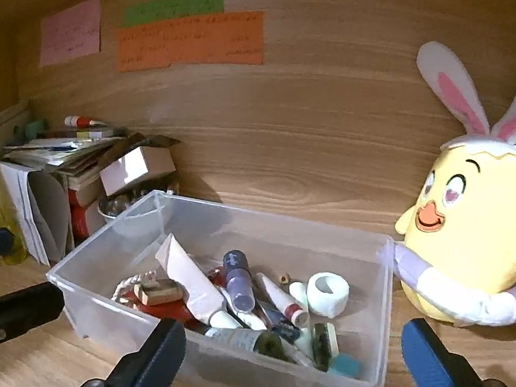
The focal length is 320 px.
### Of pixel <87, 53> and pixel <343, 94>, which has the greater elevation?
Pixel <87, 53>.

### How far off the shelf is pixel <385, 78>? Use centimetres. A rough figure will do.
21 centimeters.

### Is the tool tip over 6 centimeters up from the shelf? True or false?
True.

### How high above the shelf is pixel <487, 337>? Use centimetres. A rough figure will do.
0 centimeters.

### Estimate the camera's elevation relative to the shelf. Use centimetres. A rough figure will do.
22 centimeters.

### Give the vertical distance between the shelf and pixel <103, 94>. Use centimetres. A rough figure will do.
18 centimeters.

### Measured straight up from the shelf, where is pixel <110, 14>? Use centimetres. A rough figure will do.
30 centimeters.

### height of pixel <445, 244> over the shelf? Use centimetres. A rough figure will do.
9 centimeters.

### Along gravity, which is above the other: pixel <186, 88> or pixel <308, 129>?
Pixel <186, 88>.

